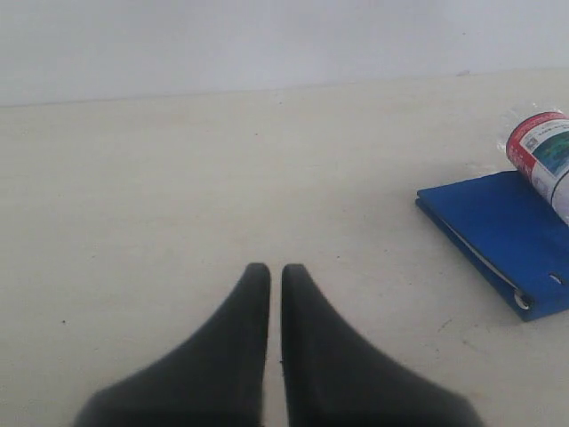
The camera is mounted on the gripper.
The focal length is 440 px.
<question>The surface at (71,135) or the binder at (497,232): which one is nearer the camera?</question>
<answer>the binder at (497,232)</answer>
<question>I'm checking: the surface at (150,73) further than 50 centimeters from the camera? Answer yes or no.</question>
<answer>yes</answer>
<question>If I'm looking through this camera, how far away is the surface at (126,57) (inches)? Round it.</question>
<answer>25 inches</answer>
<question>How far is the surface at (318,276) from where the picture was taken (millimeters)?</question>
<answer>365 millimeters</answer>
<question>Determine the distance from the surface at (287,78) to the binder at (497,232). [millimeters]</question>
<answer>423 millimeters</answer>
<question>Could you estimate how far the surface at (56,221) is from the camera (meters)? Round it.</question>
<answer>0.44 meters</answer>
